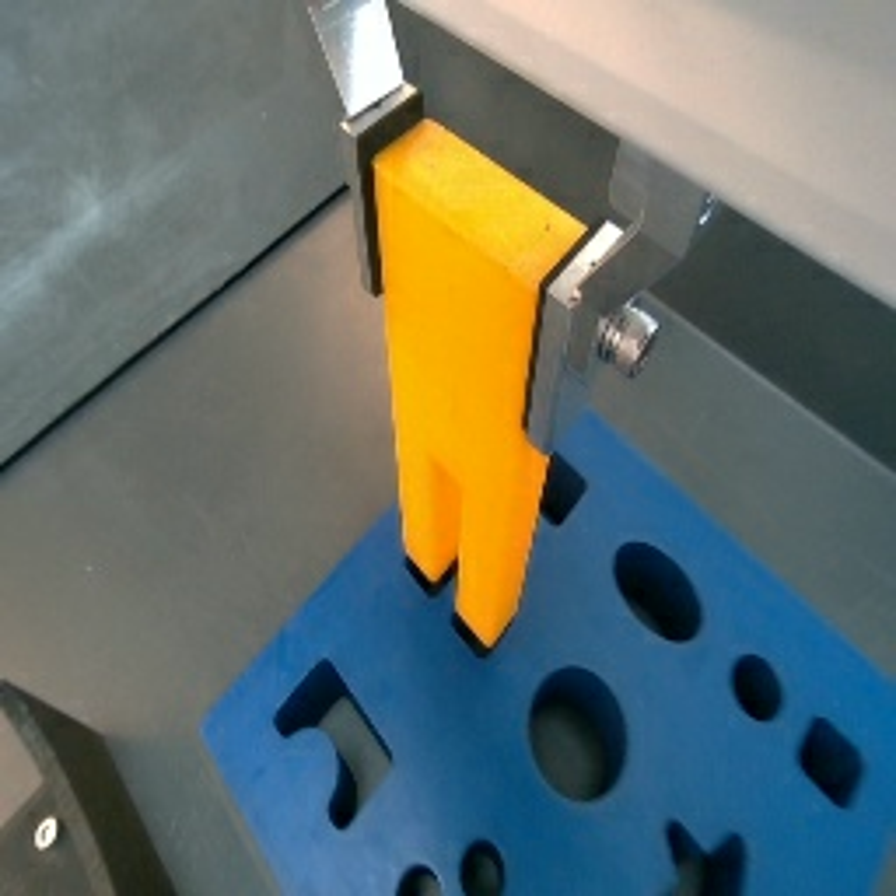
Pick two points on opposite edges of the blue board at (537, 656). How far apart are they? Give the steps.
Physical size ≈ 27.0 cm
Opposite edges: (260, 656), (859, 656)
Size in pixels = 859 − 260 = 599 px
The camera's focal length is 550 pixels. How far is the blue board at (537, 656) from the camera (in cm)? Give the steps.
Distance = focal length × physical size / size in pixels = 550 × 27.0 / 599 = 24.8 cm
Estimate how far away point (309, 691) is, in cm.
25.7
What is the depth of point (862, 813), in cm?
21.5
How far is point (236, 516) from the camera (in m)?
0.341
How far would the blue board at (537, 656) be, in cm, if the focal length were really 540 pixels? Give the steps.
Distance = focal length × physical size / size in pixels = 540 × 27.0 / 599 = 24.3 cm
